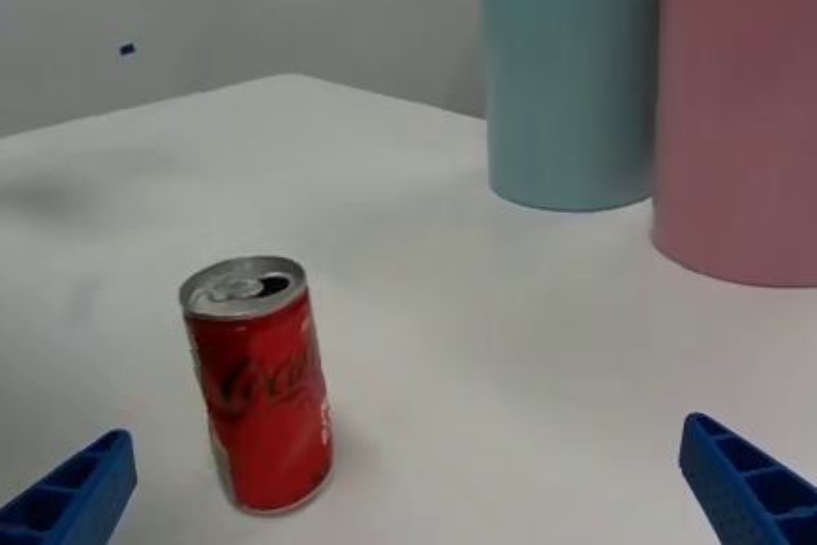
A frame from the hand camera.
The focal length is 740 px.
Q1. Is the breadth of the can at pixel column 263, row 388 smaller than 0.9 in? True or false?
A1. False

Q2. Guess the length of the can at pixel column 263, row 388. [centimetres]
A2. 11.2 cm

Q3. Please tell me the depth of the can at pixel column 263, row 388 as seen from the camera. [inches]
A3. 11.6 in

